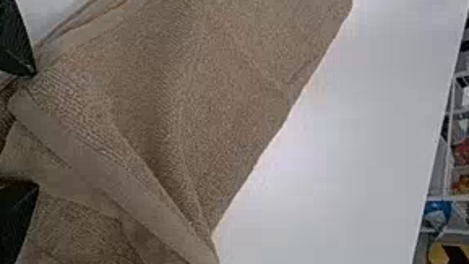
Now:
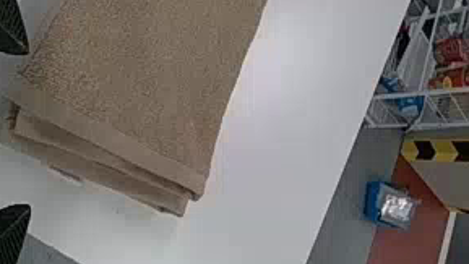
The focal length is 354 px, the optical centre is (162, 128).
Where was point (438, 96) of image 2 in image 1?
[467, 202]
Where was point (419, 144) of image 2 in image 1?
[449, 250]
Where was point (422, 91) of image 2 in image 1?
[448, 196]
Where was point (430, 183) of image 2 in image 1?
out of view
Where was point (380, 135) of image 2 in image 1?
hidden
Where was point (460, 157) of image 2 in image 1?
out of view
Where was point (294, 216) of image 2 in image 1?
out of view
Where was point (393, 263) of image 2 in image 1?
out of view
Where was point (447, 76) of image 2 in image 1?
out of view
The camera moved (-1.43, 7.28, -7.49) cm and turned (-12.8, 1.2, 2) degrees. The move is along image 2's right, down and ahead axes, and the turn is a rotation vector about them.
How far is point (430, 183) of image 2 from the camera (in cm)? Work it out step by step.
In image 1: out of view, so can't triangulate
Depth ≈ 229.0 cm
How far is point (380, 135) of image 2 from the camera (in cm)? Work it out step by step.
In image 1: hidden, so can't triangulate
Depth ≈ 204.4 cm
